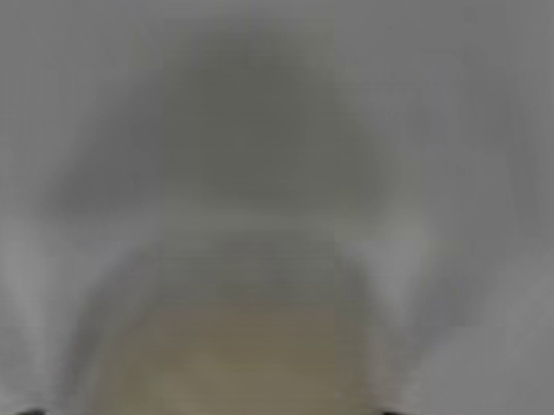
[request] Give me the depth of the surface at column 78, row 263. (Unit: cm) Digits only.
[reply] 23.7
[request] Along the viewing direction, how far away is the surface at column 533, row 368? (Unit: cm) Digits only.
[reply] 26.1
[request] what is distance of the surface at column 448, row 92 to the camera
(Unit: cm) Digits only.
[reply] 25.2
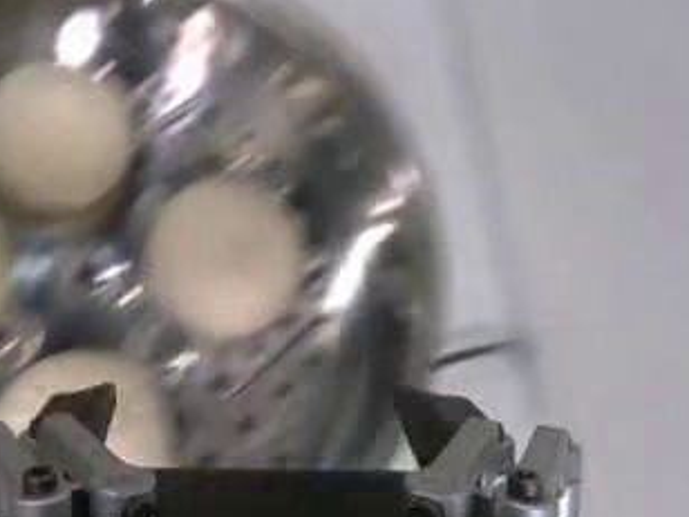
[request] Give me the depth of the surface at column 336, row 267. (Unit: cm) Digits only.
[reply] 34.8
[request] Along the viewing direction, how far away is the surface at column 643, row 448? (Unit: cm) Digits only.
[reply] 50.3
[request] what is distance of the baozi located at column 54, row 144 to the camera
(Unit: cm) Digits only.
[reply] 31.6
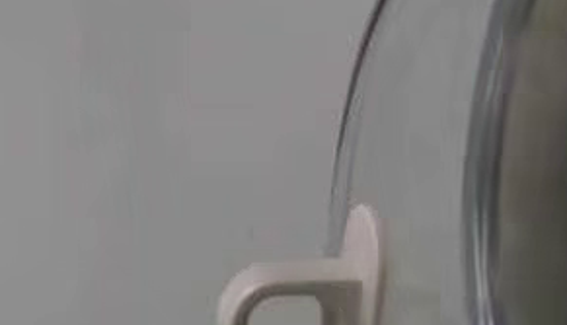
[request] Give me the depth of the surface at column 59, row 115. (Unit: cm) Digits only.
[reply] 54.0
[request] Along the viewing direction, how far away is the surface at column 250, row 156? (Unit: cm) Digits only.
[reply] 55.7
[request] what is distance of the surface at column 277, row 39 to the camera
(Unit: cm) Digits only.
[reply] 55.1
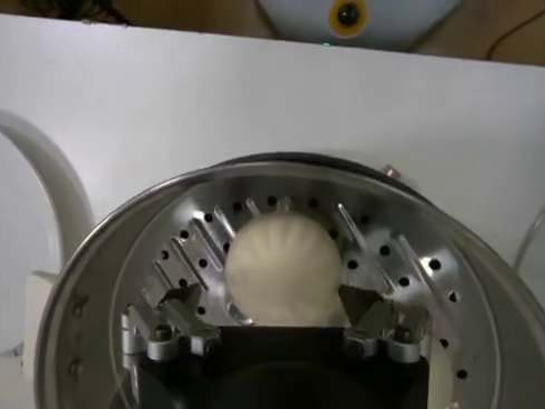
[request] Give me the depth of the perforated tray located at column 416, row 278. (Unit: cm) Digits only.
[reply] 24.8
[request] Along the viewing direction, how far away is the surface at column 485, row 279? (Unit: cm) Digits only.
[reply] 22.4
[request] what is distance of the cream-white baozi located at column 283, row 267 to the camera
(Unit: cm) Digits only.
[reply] 21.9
